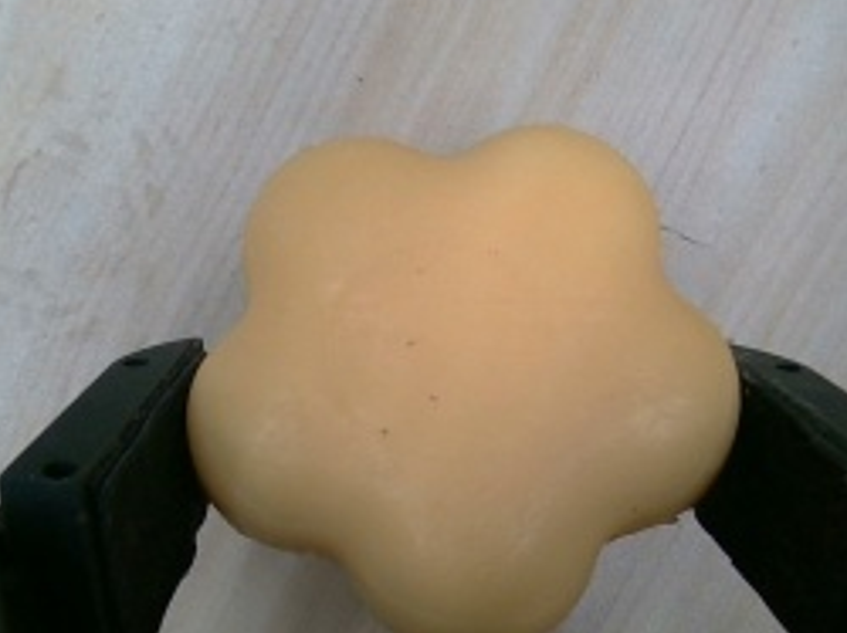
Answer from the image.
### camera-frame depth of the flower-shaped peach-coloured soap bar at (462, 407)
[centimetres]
7.5

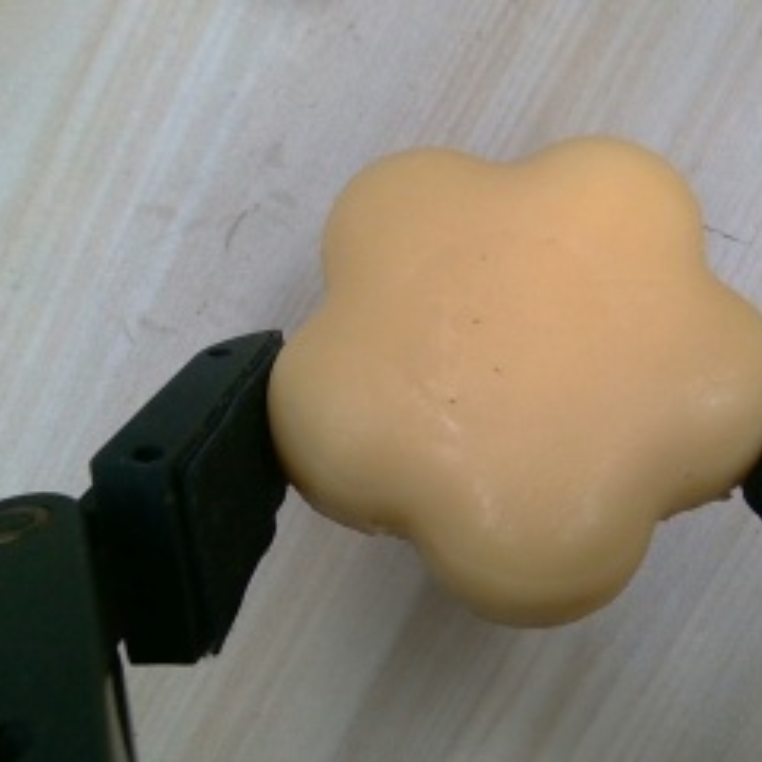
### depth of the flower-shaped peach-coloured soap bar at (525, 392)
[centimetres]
7.6

